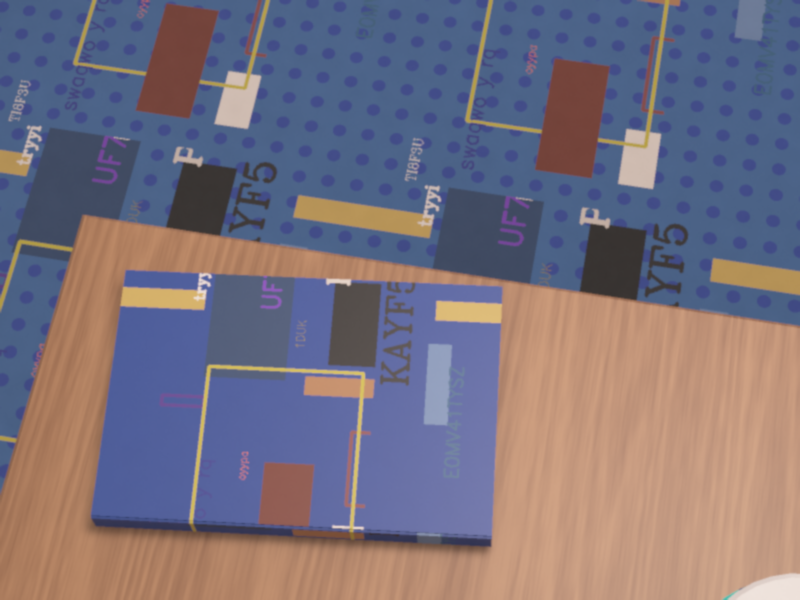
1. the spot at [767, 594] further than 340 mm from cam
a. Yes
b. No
a.
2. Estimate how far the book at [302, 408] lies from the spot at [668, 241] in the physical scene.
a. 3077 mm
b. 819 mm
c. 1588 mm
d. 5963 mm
b.
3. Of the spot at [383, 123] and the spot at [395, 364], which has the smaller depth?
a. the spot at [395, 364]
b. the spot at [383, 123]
a.
